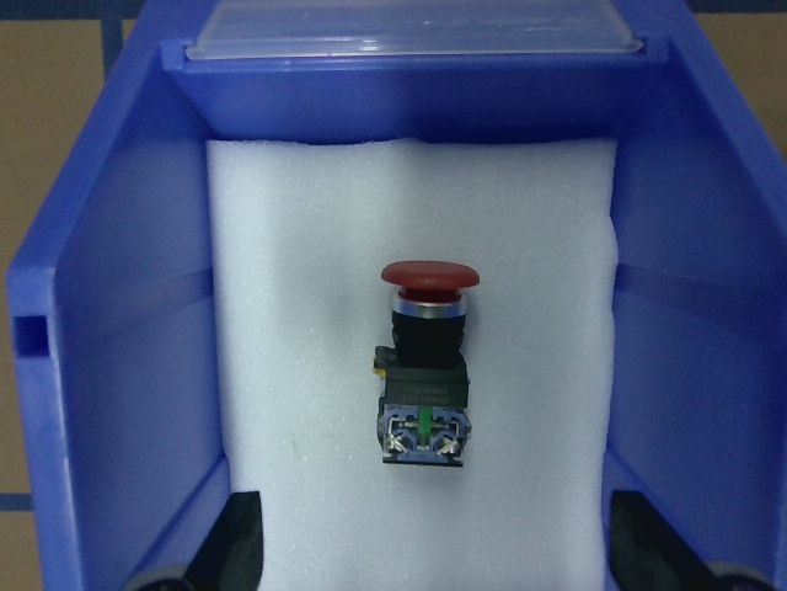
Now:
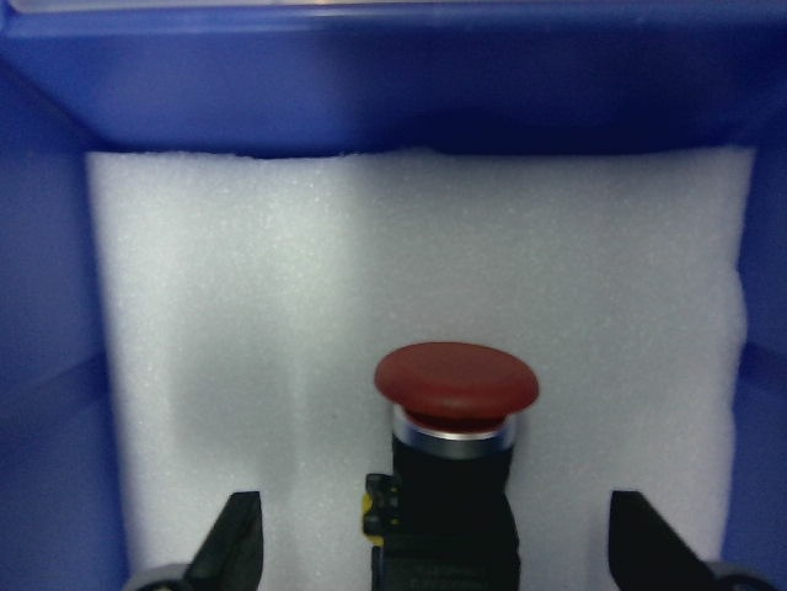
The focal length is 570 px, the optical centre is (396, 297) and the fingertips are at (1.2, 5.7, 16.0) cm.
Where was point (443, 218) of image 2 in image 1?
[425, 182]
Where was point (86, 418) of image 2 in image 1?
[200, 306]
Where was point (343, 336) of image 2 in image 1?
[362, 258]
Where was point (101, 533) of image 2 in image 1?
[205, 385]
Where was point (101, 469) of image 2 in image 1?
[207, 343]
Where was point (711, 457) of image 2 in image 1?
[598, 340]
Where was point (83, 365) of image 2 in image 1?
[198, 273]
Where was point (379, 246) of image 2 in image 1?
[384, 200]
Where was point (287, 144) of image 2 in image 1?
[329, 136]
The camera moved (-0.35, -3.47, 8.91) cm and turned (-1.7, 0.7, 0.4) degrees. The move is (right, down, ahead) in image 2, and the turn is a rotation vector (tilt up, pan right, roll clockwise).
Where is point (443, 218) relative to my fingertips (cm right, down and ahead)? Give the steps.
Match in image 1: (425, 182)
Lens distortion: small
With the camera's turn undone = (425, 182) rotated by (1.7, -0.7, -0.4) degrees = (417, 164)
Shift in y = 164 − 218 = -54 px
Pixels from centre = 164 − 297 = -133 px
Depth = (focal length × move down − pixels from centre × move ahead) / shift = (570 × (-3.47) − (-133) × 8.91) / (-54) = (-1977.9 − (-1185.03)) / (-54) = -792.87 / (-54) = 14.7 cm
Right of the camera = (x − centre x) × depth / focal length = (443 − 396) × 14.7 / 570 = 1.2 cm
Down from the camera = (y − centre y) × depth / focal length = (218 − 297) × 14.7 / 570 = -2.0 cm
From the fingertips = (right, down, depth) − fingertips = (1.2, -2.0, 14.7) − (1.2, 5.7, 16.0) = (0.0, -7.7, -1.3) cm
If I closed now, would that point be between the fingertips? no
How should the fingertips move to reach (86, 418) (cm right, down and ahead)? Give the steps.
Match in image 1: (200, 306)
Lens distortion: small
With the camera's turn undone = (200, 306) rotated by (1.7, -0.7, -0.4) degrees = (192, 290)
Shift in y = 290 − 418 = -128 px
Pixels from centre = 290 − 297 = -7 px
Depth = (focal length × move down − pixels from centre × move ahead) / shift = (570 × (-3.47) − (-7) × 8.91) / (-128) = (-1977.9 − (-62.37)) / (-128) = -1915.53 / (-128) = 15.0 cm
Right of the camera = (x − centre x) × depth / focal length = (86 − 396) × 15.0 / 570 = -8.2 cm
Down from the camera = (y − centre y) × depth / focal length = (418 − 297) × 15.0 / 570 = 3.2 cm
From the fingertips = (right, down, depth) − fingertips = (-8.2, 3.2, 15.0) − (1.2, 5.7, 16.0) = (-9.4, -2.5, -1.0) cm
If I closed now, would that point be between the fingertips? no
